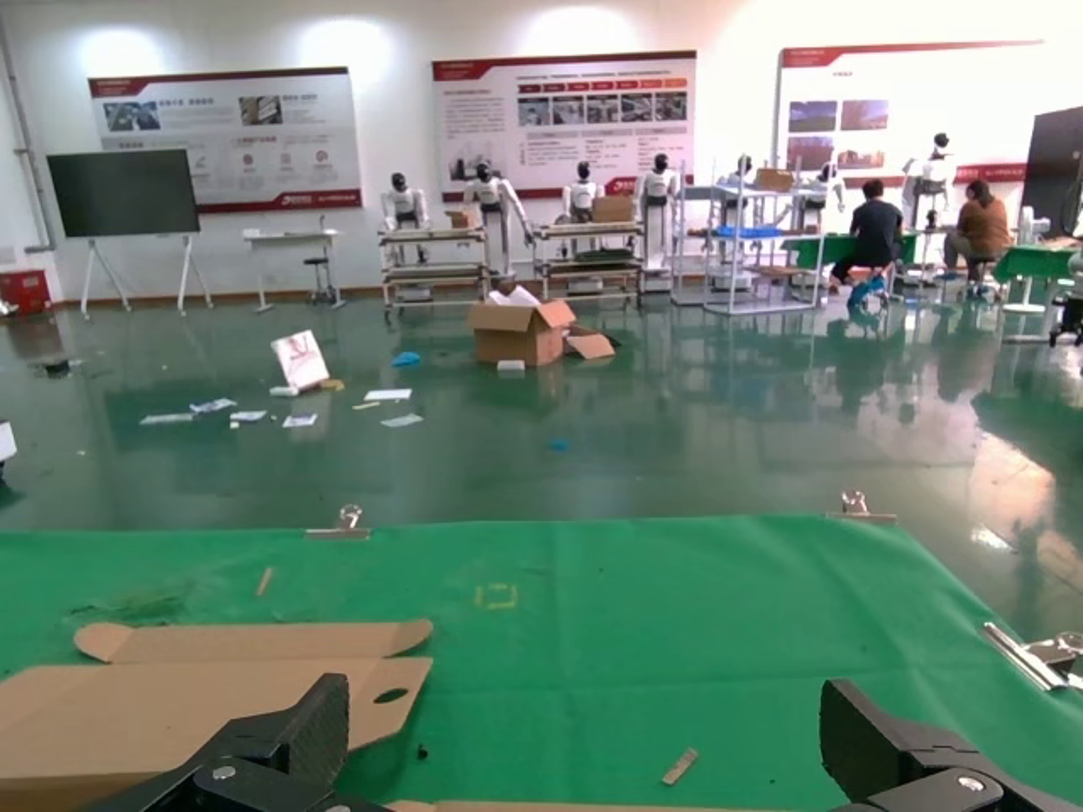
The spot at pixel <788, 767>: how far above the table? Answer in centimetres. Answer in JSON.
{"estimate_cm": 0.0}

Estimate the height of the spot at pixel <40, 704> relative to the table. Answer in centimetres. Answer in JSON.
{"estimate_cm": 2.2}

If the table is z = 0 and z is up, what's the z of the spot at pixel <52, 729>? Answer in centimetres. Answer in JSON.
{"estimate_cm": 3.0}

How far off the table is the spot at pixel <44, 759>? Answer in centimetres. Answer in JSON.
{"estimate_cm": 4.0}

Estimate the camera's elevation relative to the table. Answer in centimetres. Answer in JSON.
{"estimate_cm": 34.2}

